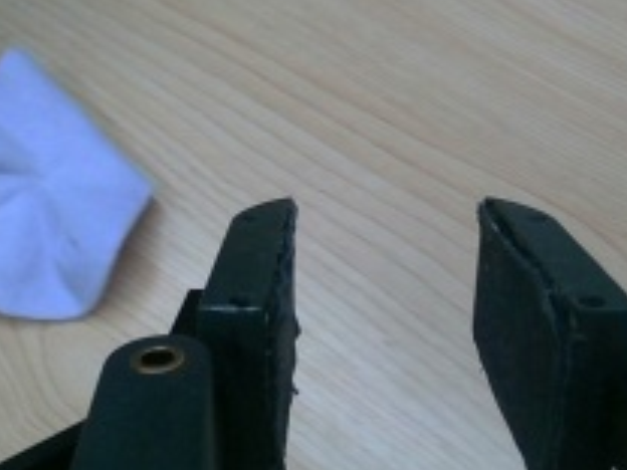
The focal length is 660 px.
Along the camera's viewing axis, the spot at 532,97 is 24.2 cm out.
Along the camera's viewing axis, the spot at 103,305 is 21.2 cm out.
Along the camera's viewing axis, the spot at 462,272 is 20.3 cm out.
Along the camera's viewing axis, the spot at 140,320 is 20.7 cm out.
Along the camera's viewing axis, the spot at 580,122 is 23.2 cm out.
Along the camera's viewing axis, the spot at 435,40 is 26.5 cm out.
